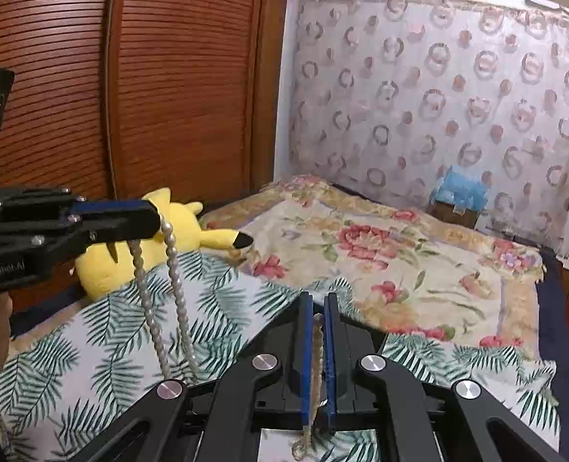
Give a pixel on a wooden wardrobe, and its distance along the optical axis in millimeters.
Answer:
(121,67), 788 millimeters

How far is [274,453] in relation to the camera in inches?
10.00

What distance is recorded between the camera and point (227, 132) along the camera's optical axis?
1.316m

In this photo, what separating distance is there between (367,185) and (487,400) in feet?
7.326

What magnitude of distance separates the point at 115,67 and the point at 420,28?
1.799 meters

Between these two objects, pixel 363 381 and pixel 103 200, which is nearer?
pixel 363 381

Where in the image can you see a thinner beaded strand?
(314, 368)

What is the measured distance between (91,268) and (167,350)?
17.83 inches

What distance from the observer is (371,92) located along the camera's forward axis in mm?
1896

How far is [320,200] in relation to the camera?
1.469 metres

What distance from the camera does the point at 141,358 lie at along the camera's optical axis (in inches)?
13.94

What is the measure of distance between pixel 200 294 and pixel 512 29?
7.042ft

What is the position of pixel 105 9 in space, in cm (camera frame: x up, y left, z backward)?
(70.3, 60.6, -65.9)

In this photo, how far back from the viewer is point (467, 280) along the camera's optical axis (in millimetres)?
950

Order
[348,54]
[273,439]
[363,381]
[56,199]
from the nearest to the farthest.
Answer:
1. [363,381]
2. [56,199]
3. [273,439]
4. [348,54]

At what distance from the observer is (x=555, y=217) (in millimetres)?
1387

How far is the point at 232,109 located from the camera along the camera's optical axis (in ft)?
4.232

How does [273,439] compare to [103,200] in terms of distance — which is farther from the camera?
[103,200]

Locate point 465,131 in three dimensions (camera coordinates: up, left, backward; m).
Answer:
(0.651, -1.157, -1.645)
